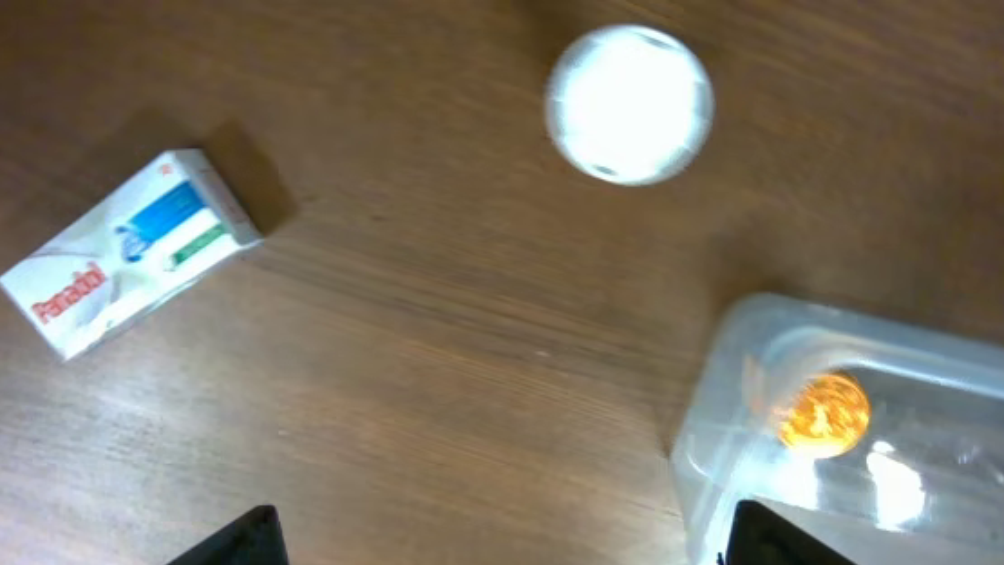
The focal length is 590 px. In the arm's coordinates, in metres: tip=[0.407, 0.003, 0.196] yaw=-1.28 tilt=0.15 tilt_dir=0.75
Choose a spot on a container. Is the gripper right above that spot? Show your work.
Container: at (950, 504)
Where the gripper would land: (537, 263)
Offset right in the image ≈ 0.230 m
Offset up in the image ≈ -0.127 m
Image right, in the arm's axes = (cos(yaw), sin(yaw)) = (cos(-1.28), sin(-1.28)) = (0.287, -0.958)
Image up, in the arm's axes = (-sin(yaw), cos(yaw)) = (0.958, 0.287)
Move = offset right * image right + offset up * image up = 0.230 * (0.287, -0.958) + (-0.127) * (0.958, 0.287) = (-0.056, -0.257) m
Goal = tip + move = (0.407, 0.003) + (-0.056, -0.257) = (0.351, -0.254) m
Distance to move = sqrt((-0.056)^2 + (-0.257)^2) = 0.263 m
Lined up (within 0.02 m)? 0.263 >= 0.02, so no
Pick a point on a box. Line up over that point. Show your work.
Box: at (170, 227)
Where the gripper would land: (537, 263)
Offset right in the image ≈ -0.168 m
Offset up in the image ≈ 0.019 m
Image right, in the arm's axes = (cos(yaw), sin(yaw)) = (cos(-1.28), sin(-1.28)) = (0.287, -0.958)
Image up, in the arm's axes = (-sin(yaw), cos(yaw)) = (0.958, 0.287)
Move = offset right * image right + offset up * image up = -0.168 * (0.287, -0.958) + 0.019 * (0.958, 0.287) = (-0.030, 0.166) m
Goal = tip + move = (0.407, 0.003) + (-0.030, 0.166) = (0.377, 0.169) m
Distance to move = sqrt((-0.030)^2 + 0.166^2) = 0.169 m
Lined up before moving (within 0.02 m)? 0.169 >= 0.02, so no
